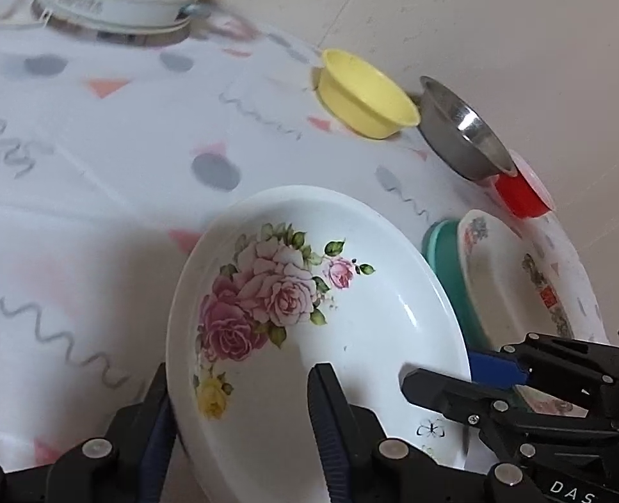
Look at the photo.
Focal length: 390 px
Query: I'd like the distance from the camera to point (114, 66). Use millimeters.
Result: 235 millimetres
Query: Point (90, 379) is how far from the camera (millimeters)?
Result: 125 millimetres
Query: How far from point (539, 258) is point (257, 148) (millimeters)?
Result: 427 millimetres
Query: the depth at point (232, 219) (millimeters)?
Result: 138 millimetres
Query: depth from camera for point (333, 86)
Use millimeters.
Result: 338 millimetres
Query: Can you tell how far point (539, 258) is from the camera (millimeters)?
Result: 479 millimetres
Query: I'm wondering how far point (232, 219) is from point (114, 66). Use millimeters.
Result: 192 millimetres
